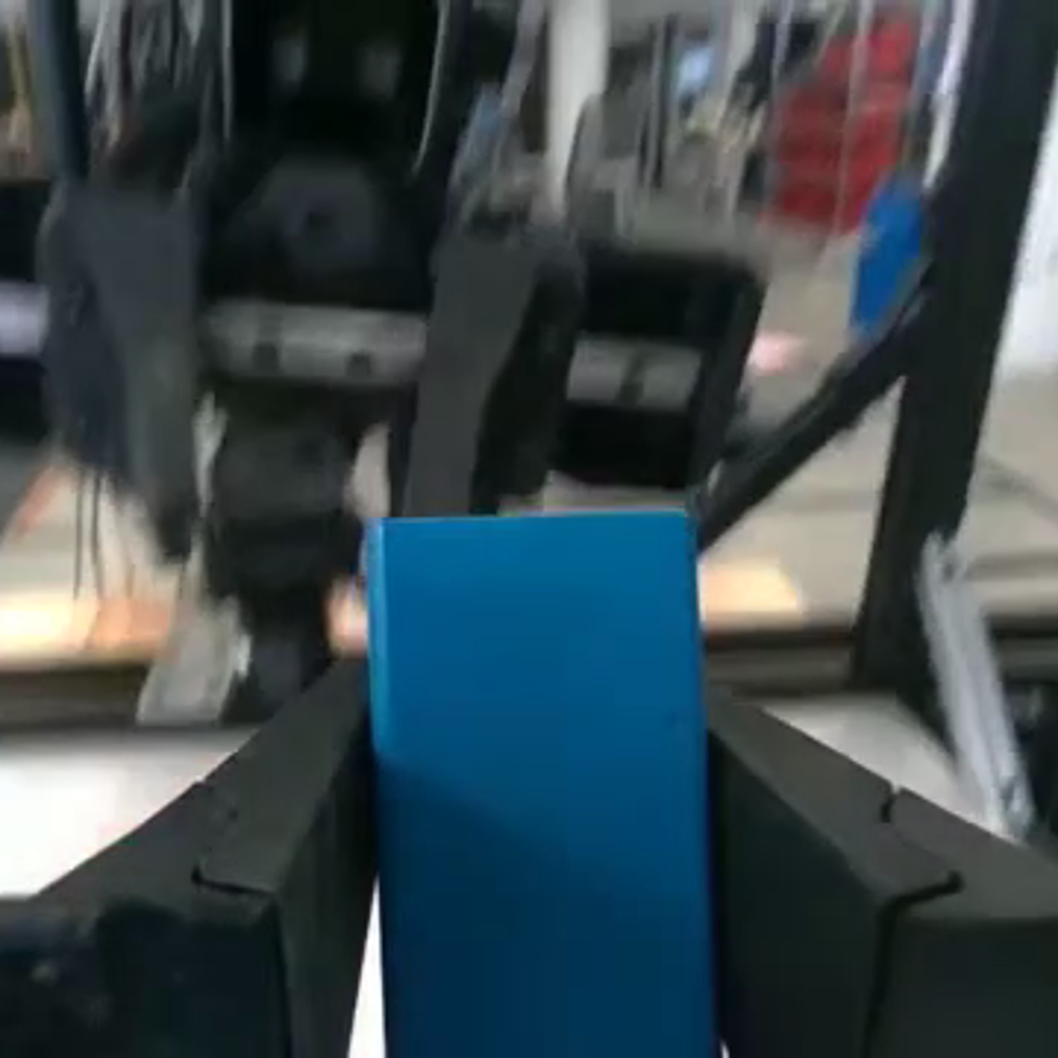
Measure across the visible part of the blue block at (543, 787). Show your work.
Real span ≈ 2.8 cm
Opposite edges: (380, 793), (703, 783)
Apparent span = √((703 − 380)² + (793 − 783)²) = 323 px
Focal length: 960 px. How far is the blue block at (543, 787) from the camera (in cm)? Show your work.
Depth = focal length × real span / apparent span = 960 × 2.8 / 323 = 8.3 cm
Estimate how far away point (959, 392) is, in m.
0.487
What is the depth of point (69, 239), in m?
0.171
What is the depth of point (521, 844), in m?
0.083
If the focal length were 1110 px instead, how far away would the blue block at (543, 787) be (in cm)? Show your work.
Depth = focal length × real span / apparent span = 1110 × 2.8 / 323 = 9.6 cm
